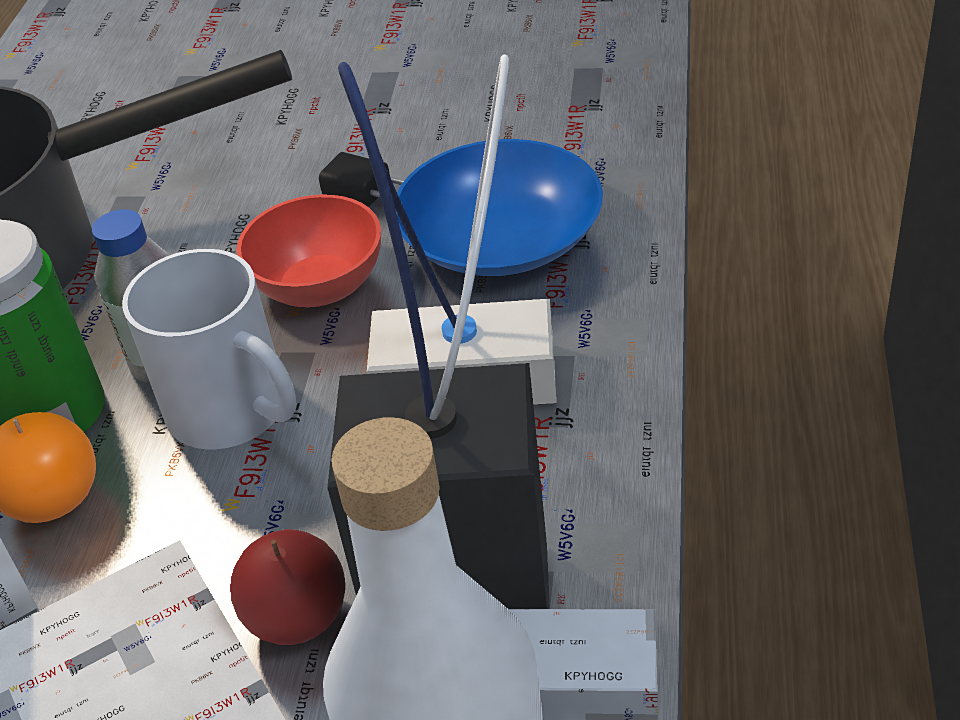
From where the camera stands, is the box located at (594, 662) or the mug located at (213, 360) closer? the box
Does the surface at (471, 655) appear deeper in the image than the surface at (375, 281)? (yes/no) no
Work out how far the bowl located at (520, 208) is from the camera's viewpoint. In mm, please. 960 millimeters
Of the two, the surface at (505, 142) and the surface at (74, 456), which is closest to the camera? the surface at (74, 456)
